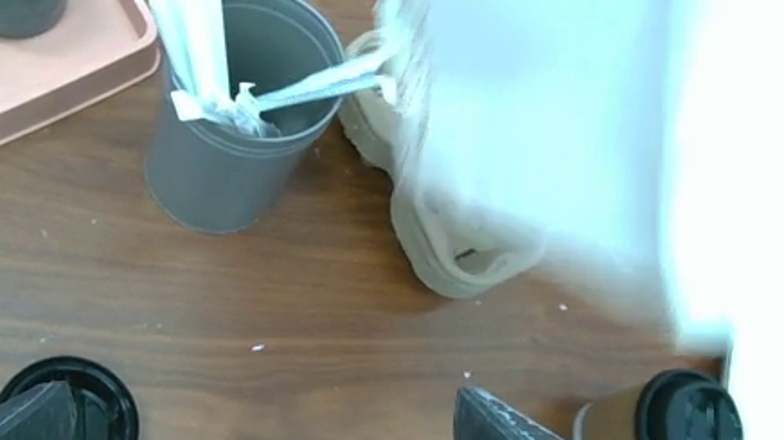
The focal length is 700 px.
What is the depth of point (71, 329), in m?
0.486
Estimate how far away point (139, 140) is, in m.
0.536
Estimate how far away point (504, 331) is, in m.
0.587
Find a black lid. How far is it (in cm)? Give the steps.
Pixel: (689, 428)
Edges: (637, 433), (741, 433)
Size in the image = 741 - 637 = 104 px
Actual size ≈ 7.7 cm
Depth = focal length · actual size / size in the image = 700 · 7.7 / 104 = 51.8 cm
